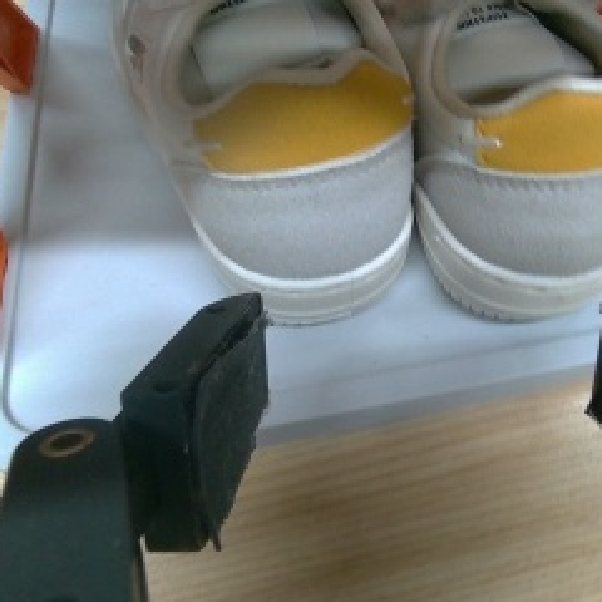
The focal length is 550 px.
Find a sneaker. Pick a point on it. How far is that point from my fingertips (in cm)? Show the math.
Where the fingertips would meet: pixel (425, 337), depth ≈ 11.4 cm
Sneaker: pixel (269, 86), depth ≈ 10.7 cm
Forward = object depth − fingertip depth = 10.7 − 11.4 = -0.7 cm
Right of the fingertips ≈ -3.1 cm
Down from the fingertips ≈ -5.0 cm
Straight-line distance = √(forward² + right² + down²) = √((-0.7)² + (-3.1)² + (-5.0)²) = 5.9 cm
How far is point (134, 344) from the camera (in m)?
0.147
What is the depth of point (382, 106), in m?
0.116
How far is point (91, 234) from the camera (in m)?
0.164
